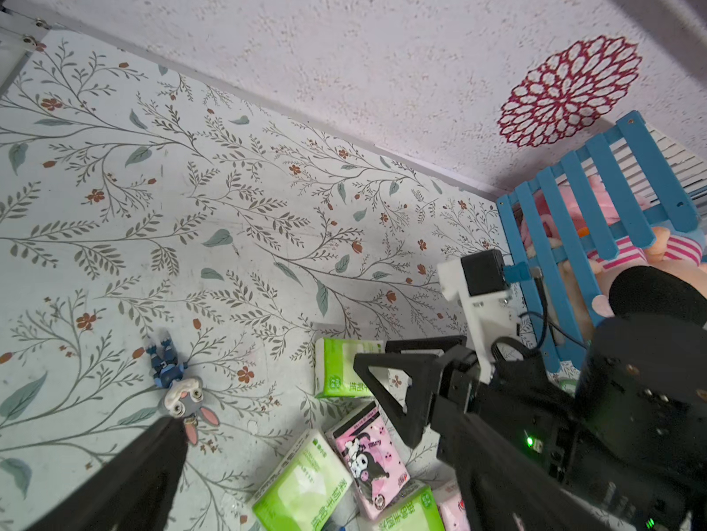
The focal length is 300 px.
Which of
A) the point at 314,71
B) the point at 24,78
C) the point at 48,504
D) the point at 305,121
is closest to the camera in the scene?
the point at 48,504

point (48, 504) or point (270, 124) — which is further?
point (270, 124)

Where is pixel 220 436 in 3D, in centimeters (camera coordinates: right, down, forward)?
(-11.8, 14.0, 25.1)

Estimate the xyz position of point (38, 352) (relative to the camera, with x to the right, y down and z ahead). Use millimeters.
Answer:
(-245, 63, 208)

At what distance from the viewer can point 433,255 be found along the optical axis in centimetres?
46.8

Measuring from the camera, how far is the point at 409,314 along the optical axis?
403 millimetres

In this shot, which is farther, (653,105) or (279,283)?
(653,105)

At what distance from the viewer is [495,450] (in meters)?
0.080

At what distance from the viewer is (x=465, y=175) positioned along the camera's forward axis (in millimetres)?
621

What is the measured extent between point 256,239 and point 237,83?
24.9cm

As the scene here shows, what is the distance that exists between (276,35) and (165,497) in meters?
0.461

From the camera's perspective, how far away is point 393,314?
0.391 metres

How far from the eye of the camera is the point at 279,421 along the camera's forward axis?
11.02 inches

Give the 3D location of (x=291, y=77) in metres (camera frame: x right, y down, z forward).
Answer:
(-0.093, -0.261, 0.429)

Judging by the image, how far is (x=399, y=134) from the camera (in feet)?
1.735

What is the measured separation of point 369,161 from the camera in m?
0.480

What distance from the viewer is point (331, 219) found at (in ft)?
1.313

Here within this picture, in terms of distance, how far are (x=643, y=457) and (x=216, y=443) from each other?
28.6 cm

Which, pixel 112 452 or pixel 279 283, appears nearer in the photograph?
pixel 112 452

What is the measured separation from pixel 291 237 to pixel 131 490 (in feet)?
1.007

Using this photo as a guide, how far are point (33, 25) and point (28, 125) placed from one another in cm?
15.5

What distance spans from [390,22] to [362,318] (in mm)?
351

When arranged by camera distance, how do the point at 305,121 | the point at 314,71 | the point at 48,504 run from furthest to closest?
1. the point at 305,121
2. the point at 314,71
3. the point at 48,504
